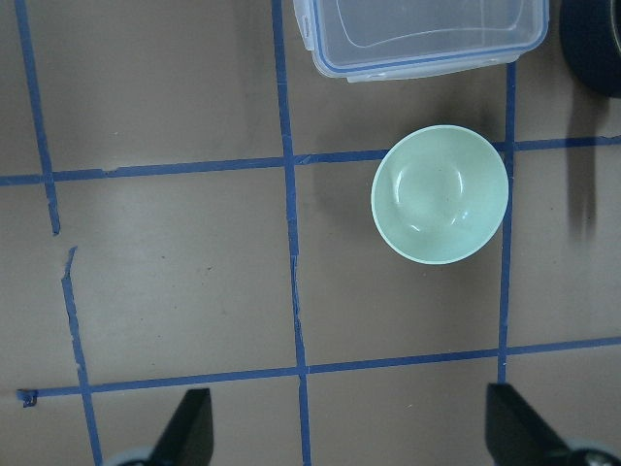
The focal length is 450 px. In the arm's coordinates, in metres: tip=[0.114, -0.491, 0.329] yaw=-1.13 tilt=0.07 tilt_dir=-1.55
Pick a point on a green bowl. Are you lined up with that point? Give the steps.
Green bowl: pixel (441, 183)
Going straight down, the gripper lands at: (304, 243)
Offset right in the image ≈ 0.149 m
Offset up in the image ≈ 0.062 m
Image right, in the arm's axes = (cos(yaw), sin(yaw)) = (cos(-1.13), sin(-1.13)) = (0.427, -0.904)
Image up, in the arm's axes = (-sin(yaw), cos(yaw)) = (0.904, 0.427)
Move = offset right × image right + offset up × image up = 0.149 × (0.427, -0.904) + 0.062 × (0.904, 0.427) = (0.120, -0.108) m
New position = tip + move = (0.114, -0.491) + (0.120, -0.108) = (0.234, -0.599) m
Length of the move = √(0.120² + (-0.108)²) = 0.161 m
Lined up (within 0.02 m)? 0.161 ≥ 0.02, so no
